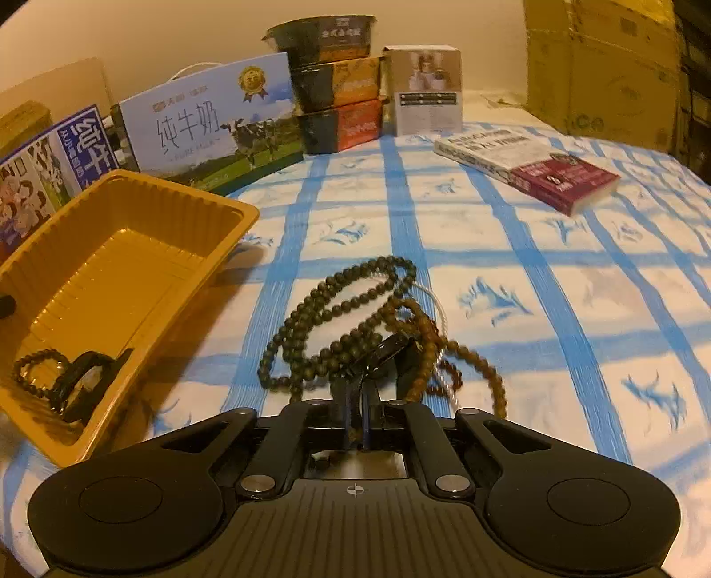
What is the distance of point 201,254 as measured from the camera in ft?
1.07

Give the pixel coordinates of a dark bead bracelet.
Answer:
[33,368]

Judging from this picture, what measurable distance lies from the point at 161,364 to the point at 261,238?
0.18m

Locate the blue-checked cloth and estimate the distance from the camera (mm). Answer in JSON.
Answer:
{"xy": [555, 267], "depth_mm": 263}

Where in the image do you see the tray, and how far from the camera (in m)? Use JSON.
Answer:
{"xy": [147, 195], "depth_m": 0.301}

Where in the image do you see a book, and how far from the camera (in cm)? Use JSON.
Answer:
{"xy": [533, 165], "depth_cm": 39.6}

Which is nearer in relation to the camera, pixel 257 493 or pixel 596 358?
pixel 257 493

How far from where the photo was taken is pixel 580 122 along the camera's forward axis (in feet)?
1.88

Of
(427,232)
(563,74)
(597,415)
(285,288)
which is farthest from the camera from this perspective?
(563,74)

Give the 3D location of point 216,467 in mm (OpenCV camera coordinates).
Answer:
(-30, 35, 61)

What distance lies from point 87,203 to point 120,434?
25.2 centimetres

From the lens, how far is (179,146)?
0.37 meters

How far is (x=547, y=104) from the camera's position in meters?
0.65

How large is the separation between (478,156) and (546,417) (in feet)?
1.28

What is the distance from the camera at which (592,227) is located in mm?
304

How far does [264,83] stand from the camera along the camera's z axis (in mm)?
412

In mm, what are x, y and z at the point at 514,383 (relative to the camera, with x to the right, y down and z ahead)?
(101, 48, 188)

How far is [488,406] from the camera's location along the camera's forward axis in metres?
0.18

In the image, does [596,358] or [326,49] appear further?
[326,49]

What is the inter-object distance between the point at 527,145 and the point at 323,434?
573mm

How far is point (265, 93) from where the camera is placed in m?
0.42
